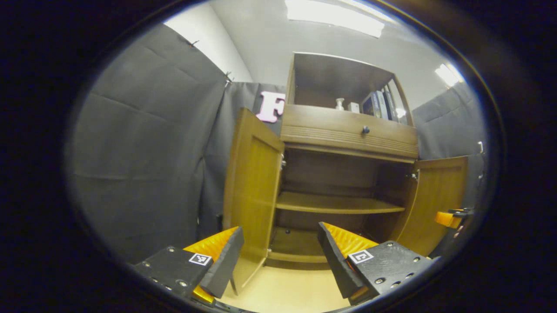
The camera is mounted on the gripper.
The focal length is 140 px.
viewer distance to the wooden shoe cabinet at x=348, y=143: 317 millimeters
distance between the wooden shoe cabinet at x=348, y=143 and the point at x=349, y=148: 13 millimeters
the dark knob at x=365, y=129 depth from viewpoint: 306 millimeters
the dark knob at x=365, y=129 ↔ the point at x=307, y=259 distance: 442 millimeters
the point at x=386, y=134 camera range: 295 millimeters
